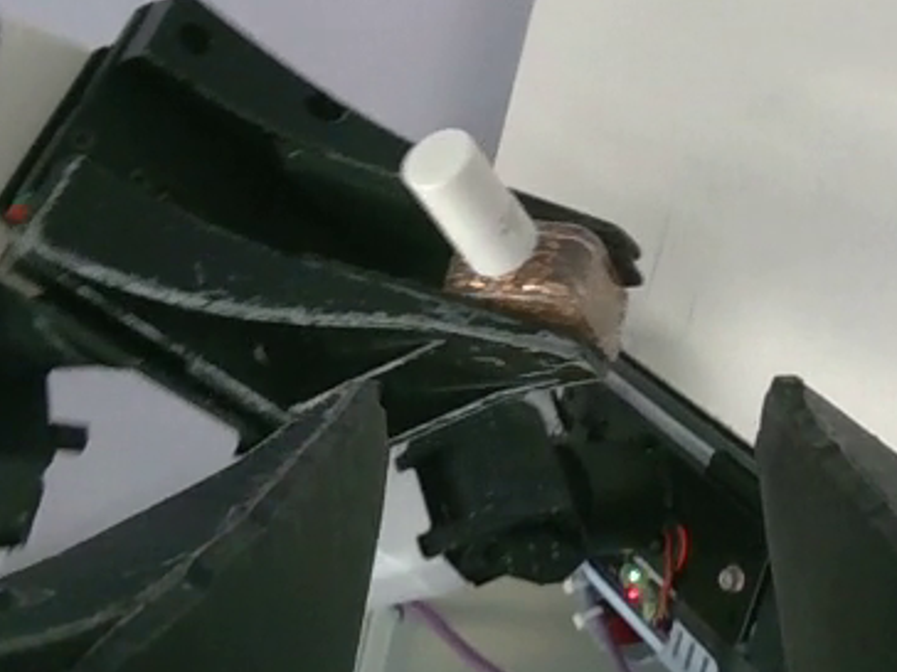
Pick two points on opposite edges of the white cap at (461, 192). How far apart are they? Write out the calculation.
Real span ≈ 3.2 cm
Opposite edges: (422, 140), (517, 266)
Span in the image = √((517 − 422)² + (266 − 140)²) = 158 px
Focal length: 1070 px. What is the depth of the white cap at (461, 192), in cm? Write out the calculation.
Distance = focal length × real span / span in the image = 1070 × 3.2 / 158 = 21.7 cm
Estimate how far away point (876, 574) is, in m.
0.09
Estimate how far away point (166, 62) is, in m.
0.23
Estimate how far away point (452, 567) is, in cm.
52.8
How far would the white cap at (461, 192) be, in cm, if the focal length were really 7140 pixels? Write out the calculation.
Distance = focal length × real span / span in the image = 7140 × 3.2 / 158 = 144.6 cm
